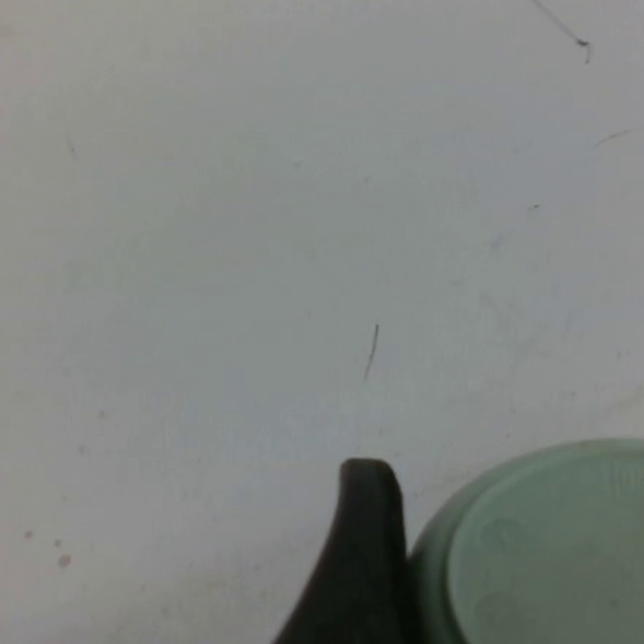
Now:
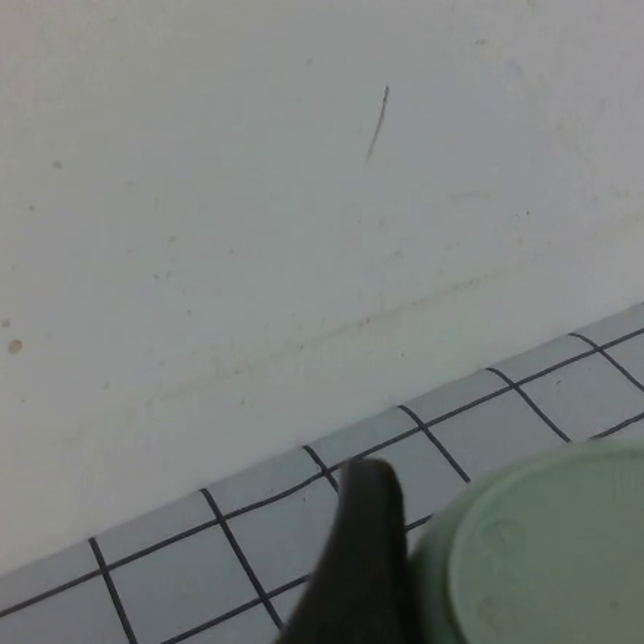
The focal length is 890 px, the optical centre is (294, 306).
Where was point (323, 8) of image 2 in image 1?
[318, 274]
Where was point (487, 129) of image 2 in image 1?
[468, 348]
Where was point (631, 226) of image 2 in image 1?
[611, 413]
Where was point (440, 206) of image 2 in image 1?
[432, 412]
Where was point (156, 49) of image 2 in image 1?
[181, 319]
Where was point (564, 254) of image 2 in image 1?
[551, 441]
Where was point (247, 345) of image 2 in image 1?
[266, 542]
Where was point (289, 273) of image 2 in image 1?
[301, 479]
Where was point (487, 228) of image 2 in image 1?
[477, 426]
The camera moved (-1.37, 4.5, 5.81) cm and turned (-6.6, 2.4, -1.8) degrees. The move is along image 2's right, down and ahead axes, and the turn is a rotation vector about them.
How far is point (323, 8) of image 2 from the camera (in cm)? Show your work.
Match in image 1: (318, 274)
Lens distortion: small
With the camera's turn undone = (318, 274) rotated by (6.6, -2.4, 1.8) degrees = (283, 171)
Parallax in y = 171 - 8 = 163 px
Pixels from centre = 171 - 306 = -135 px
Depth = (focal length * move down - pixels from centre * move ahead) / parallax = (890 * 4.5 - (-135) * 5.81) / 163 = (4005 - (-784.35)) / 163 = 4789.35 / 163 = 29.4 cm
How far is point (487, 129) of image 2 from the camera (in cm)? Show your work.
Match in image 1: (468, 348)
Lens distortion: small
With the camera's turn undone = (468, 348) rotated by (6.6, -2.4, 1.8) degrees = (430, 250)
Parallax in y = 250 - 129 = 121 px
Pixels from centre = 250 - 306 = -56 px
Depth = (focal length * move down - pixels from centre * move ahead) / parallax = (890 * 4.5 - (-56) * 5.81) / 121 = (4005 - (-325.36)) / 121 = 4330.36 / 121 = 35.8 cm
